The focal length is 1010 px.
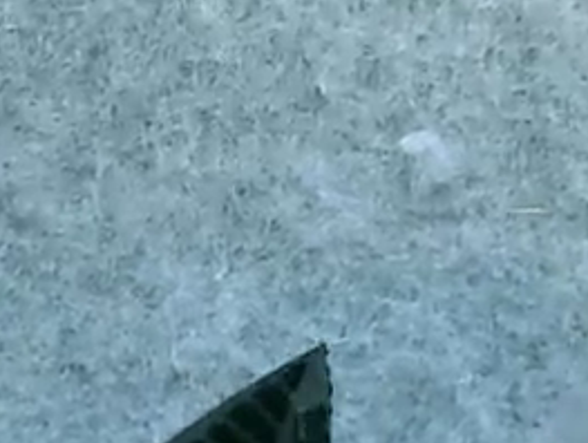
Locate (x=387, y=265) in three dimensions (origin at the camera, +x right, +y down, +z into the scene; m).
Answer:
(0.014, 0.007, 0.150)

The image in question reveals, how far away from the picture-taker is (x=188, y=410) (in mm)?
155

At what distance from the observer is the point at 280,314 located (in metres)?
0.15

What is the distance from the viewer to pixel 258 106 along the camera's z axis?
162mm

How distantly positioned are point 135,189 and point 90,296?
19 millimetres

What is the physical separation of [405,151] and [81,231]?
0.06 m

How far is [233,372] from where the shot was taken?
154 mm

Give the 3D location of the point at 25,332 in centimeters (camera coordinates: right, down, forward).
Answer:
(-4.3, 1.8, 16.7)

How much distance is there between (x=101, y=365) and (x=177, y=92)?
4.5cm

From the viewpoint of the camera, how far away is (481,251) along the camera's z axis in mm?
147

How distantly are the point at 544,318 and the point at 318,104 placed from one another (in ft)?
0.16

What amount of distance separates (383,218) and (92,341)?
0.166 ft

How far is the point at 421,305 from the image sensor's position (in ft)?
0.48

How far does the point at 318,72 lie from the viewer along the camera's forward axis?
0.16 m

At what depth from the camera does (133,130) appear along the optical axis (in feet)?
0.55

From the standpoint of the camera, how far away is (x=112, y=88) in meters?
0.17

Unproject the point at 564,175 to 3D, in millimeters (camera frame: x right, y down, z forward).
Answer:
(40, -7, 146)

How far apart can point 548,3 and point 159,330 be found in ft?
0.26
